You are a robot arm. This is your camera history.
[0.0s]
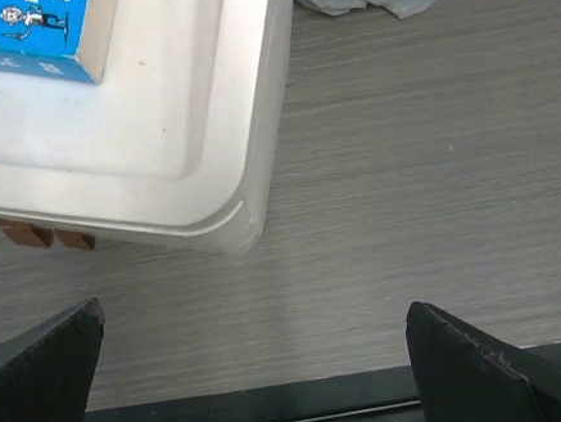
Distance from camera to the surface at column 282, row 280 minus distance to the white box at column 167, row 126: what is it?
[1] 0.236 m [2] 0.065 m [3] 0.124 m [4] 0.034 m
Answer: 1
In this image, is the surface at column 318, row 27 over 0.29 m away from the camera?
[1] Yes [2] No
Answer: 1
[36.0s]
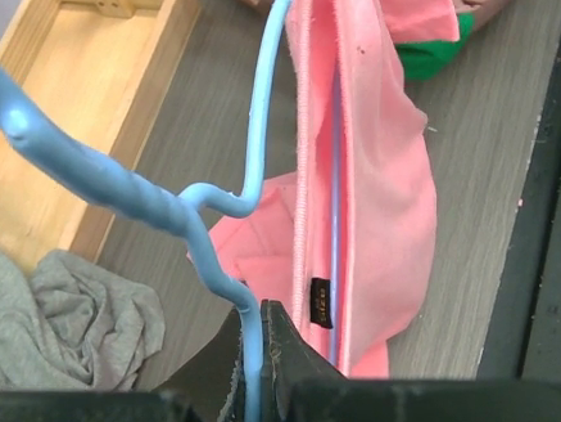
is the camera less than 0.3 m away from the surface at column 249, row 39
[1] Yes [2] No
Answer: 2
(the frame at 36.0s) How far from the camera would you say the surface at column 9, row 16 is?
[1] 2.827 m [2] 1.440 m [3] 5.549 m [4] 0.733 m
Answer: 4
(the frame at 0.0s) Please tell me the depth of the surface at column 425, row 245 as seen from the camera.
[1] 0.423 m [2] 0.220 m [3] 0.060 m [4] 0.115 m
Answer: 1
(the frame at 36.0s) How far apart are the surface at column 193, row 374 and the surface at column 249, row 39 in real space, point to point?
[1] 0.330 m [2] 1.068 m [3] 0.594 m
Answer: 3
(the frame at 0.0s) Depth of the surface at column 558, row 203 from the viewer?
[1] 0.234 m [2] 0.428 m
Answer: 2
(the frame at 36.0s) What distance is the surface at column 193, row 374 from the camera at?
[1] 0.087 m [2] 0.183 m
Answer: 1
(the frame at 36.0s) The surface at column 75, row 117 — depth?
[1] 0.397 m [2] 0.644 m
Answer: 2
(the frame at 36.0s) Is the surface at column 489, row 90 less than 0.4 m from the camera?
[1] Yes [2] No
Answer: 2
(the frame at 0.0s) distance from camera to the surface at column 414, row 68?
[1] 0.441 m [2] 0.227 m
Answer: 1
